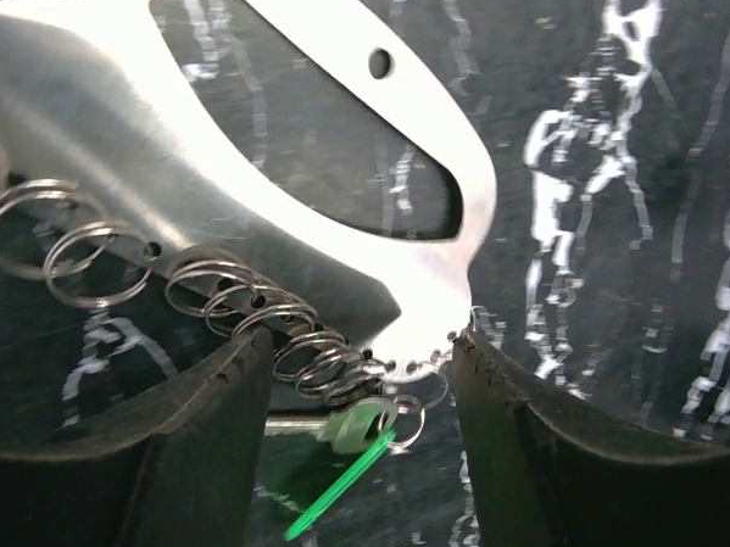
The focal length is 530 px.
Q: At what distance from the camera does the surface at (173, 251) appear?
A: 5.1 inches.
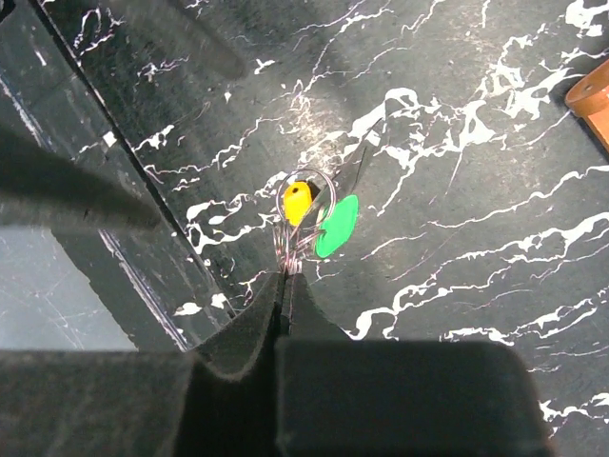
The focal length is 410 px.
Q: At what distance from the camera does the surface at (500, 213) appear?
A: 11.3 inches.
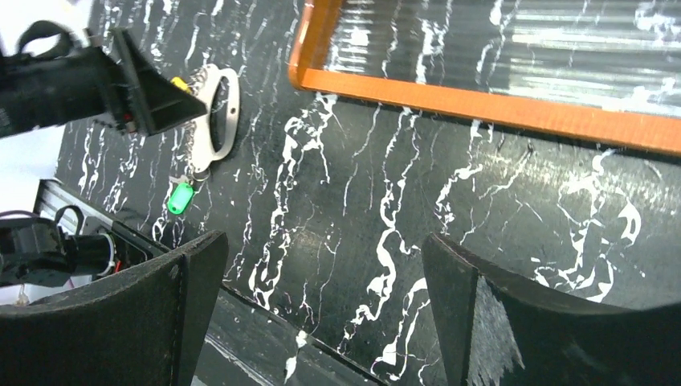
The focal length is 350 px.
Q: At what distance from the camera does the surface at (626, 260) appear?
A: 9.3 inches.
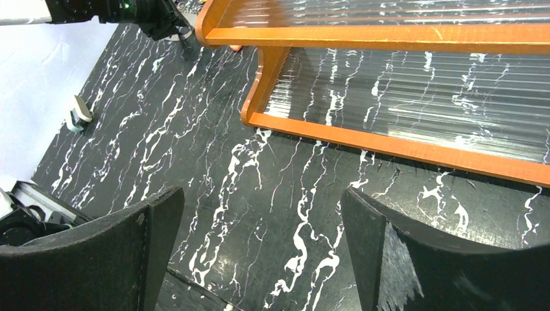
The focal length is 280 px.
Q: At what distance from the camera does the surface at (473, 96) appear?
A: 13.1 inches.
